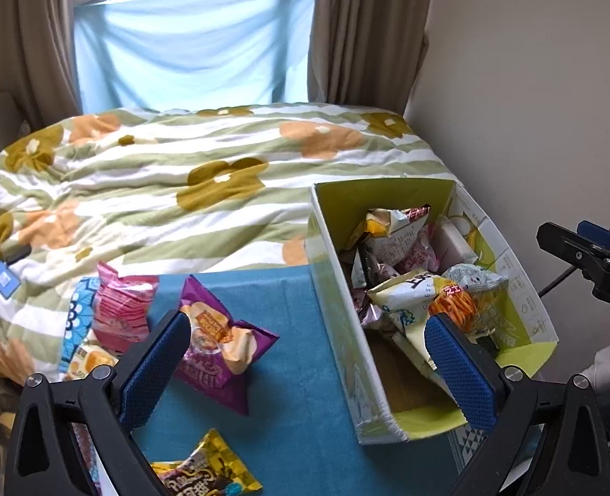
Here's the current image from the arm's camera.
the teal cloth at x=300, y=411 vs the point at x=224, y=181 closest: The teal cloth at x=300, y=411.
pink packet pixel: x=122, y=310
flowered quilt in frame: True.
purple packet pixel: x=223, y=343
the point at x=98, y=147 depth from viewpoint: 30.2 inches.
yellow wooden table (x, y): No yellow wooden table in view.
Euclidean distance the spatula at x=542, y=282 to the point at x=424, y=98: Not in view.
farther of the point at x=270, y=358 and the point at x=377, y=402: The point at x=270, y=358.
